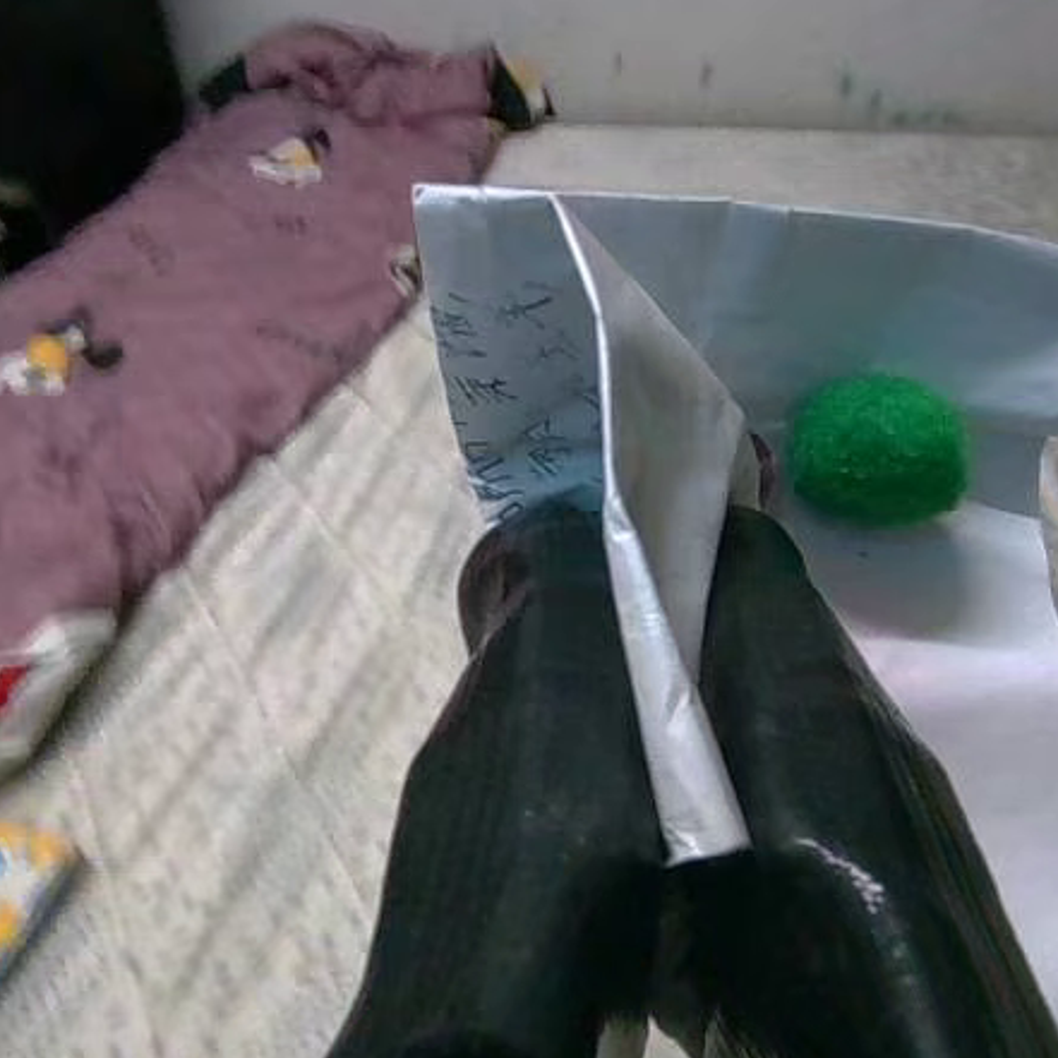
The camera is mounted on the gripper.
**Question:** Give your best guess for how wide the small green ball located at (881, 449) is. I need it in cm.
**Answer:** 2.1 cm.

